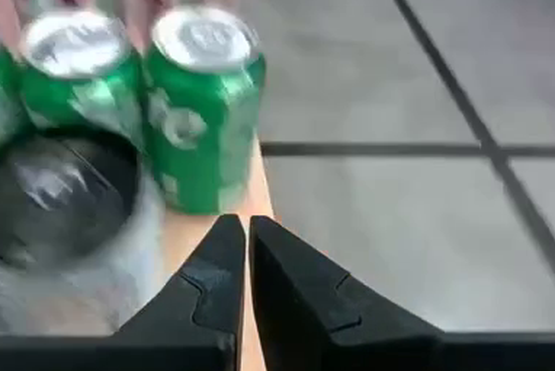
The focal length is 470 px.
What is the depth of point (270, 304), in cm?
8.2
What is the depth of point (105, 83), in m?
0.23
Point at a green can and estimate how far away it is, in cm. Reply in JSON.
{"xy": [204, 61], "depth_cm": 23.1}
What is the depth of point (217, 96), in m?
0.23
